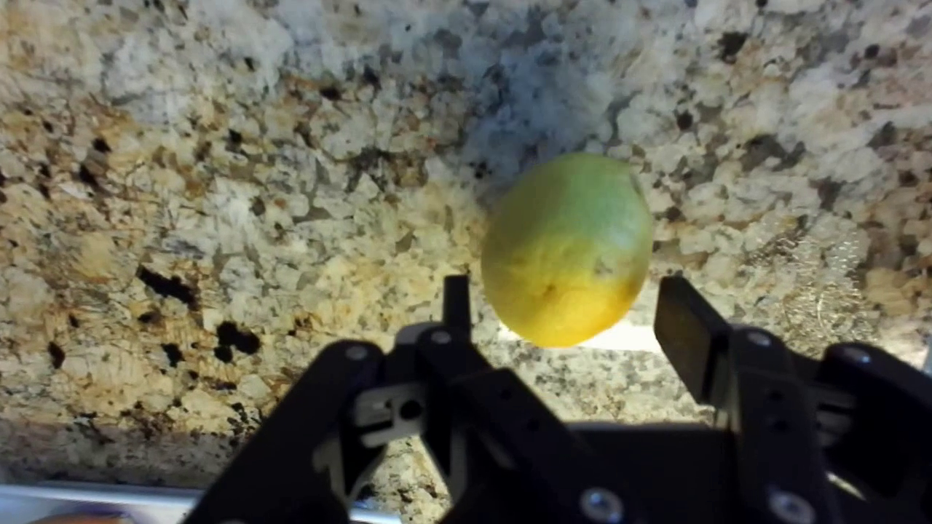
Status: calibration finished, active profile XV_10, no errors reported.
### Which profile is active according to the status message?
XV_10

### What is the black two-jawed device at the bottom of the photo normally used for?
Gripping and picking up objects

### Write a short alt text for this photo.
A black gripper reaches toward a green and yellow fruit on a speckled countertop.

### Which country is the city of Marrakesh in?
Marrakesh is in Morocco.

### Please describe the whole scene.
A round green and yellow fruit sits on a speckled stone-like surface. The black jaws of a gripper reach in from the bottom of the view, on either side of the area just below the fruit. The edge of a pale tray or container shows in the bottom left corner.

### For my lab report, what is the width of the loose lemon at (568, 247) in m? Number only.
0.054

